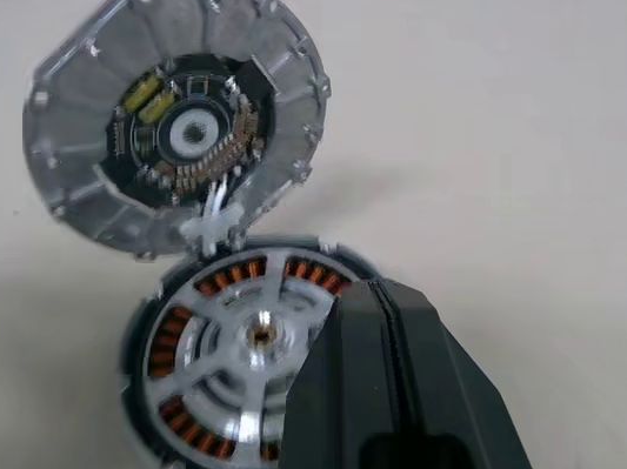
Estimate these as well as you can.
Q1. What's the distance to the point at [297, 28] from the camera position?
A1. The point at [297, 28] sits about 0.142 m away.

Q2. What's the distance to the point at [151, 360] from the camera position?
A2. The point at [151, 360] sits about 0.145 m away.

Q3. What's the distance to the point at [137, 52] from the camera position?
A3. The point at [137, 52] sits about 0.120 m away.

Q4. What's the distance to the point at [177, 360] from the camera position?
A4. The point at [177, 360] sits about 0.145 m away.

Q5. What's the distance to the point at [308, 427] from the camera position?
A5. The point at [308, 427] sits about 0.060 m away.

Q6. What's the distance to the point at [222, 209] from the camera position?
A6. The point at [222, 209] sits about 0.167 m away.

